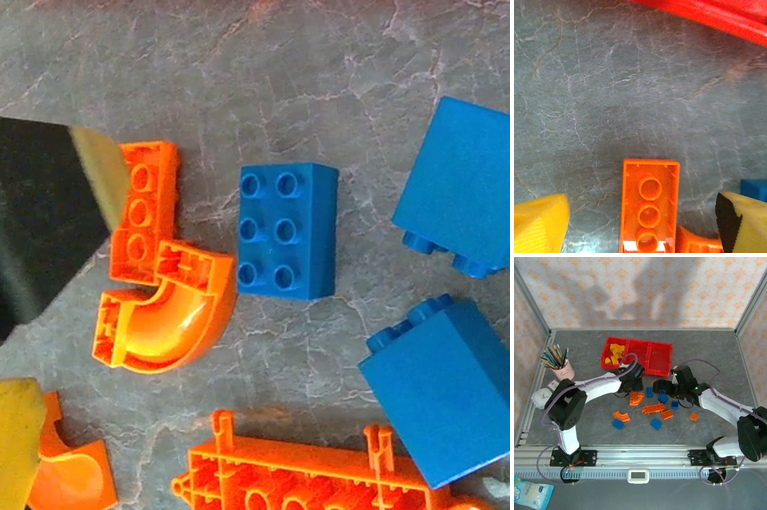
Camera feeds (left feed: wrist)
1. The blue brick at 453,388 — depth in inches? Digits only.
5.3
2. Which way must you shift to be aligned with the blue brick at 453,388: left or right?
right
